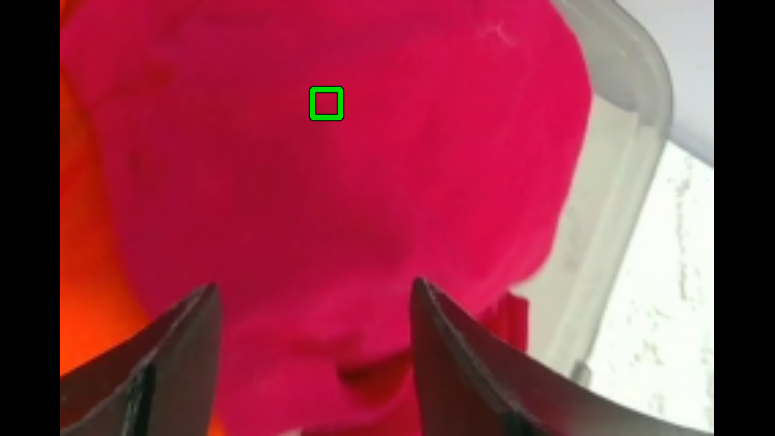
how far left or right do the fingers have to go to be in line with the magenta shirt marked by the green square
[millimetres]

4 right

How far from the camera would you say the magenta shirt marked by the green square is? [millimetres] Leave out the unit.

204

